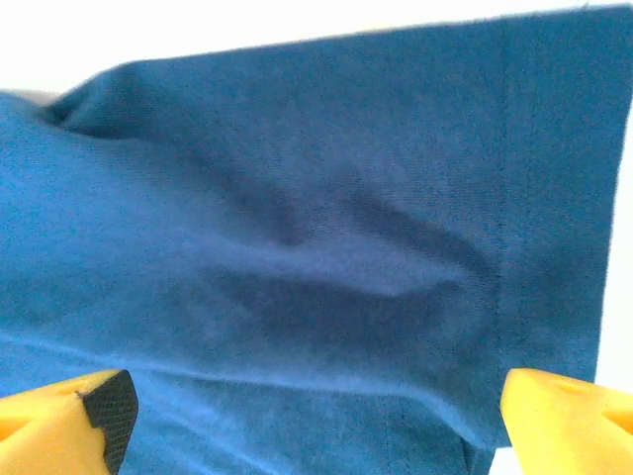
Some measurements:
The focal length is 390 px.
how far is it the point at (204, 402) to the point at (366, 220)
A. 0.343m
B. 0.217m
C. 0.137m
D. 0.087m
D. 0.087m
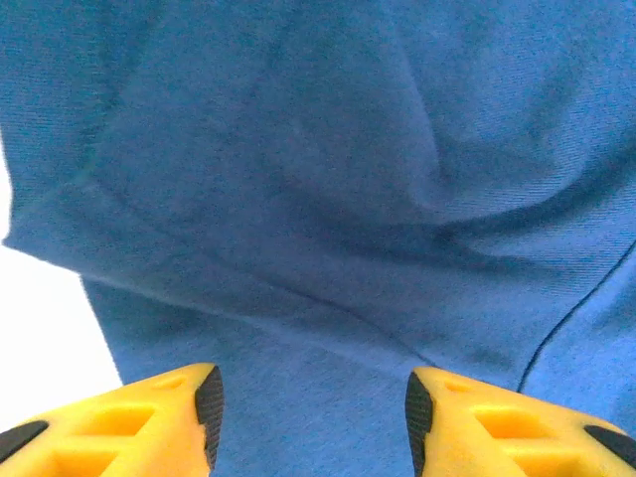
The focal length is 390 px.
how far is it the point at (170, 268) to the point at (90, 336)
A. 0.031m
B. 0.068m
A. 0.031m
